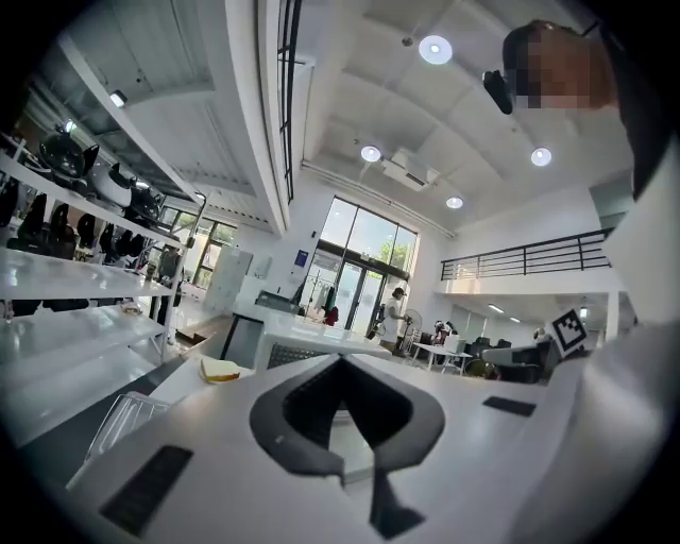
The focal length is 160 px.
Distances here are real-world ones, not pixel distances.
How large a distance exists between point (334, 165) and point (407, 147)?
7.282 feet

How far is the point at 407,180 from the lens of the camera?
4.110 meters

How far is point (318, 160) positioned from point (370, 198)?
6.674ft

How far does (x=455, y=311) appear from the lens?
4.690m

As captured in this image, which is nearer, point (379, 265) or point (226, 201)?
point (226, 201)

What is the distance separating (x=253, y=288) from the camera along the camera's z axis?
3.710 metres

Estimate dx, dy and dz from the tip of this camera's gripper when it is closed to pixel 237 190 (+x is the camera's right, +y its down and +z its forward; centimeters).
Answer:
(-187.5, -163.7, 238.7)

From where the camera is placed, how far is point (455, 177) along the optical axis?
3.633m

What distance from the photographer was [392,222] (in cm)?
519.4

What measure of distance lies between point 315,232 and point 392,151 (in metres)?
3.221

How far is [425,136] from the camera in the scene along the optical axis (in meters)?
2.926

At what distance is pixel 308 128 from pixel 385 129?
1.936 meters

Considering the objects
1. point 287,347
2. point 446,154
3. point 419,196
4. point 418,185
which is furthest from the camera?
point 419,196

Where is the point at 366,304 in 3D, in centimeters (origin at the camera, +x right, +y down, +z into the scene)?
(86.2, 88.7, 482.4)

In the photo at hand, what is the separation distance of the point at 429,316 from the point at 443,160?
4.667 meters

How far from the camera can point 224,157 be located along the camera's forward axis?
1.866m

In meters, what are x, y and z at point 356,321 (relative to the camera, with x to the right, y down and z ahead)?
(0.564, 1.396, 4.747)

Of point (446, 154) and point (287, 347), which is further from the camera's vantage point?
point (446, 154)

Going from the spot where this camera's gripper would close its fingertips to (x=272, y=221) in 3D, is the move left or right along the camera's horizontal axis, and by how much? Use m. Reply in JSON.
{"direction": "left", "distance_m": 1.489}

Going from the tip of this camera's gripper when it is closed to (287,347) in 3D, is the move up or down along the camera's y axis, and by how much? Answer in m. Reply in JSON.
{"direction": "down", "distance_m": 0.137}

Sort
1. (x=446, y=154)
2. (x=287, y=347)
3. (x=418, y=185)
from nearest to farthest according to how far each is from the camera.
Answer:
(x=287, y=347), (x=446, y=154), (x=418, y=185)

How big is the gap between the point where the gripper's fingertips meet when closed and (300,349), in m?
0.344

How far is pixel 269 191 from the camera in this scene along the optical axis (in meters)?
2.336

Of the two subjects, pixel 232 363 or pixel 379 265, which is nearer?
pixel 232 363

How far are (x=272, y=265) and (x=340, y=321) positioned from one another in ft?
8.240

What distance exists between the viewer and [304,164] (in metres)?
4.187

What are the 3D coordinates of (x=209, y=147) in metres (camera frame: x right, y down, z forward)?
(-1.916, -1.928, 1.620)
